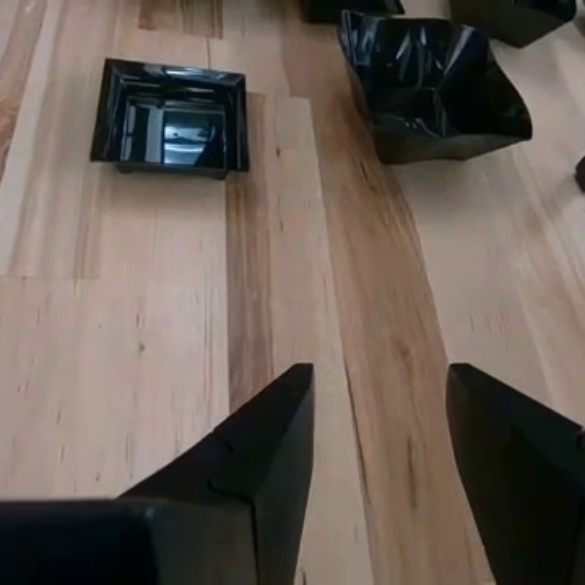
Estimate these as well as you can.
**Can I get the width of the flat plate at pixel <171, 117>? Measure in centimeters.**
approx. 6.2 cm

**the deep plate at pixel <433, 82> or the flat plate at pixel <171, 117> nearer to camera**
the flat plate

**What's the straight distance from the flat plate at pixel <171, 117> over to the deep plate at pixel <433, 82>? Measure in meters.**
approx. 0.143 m

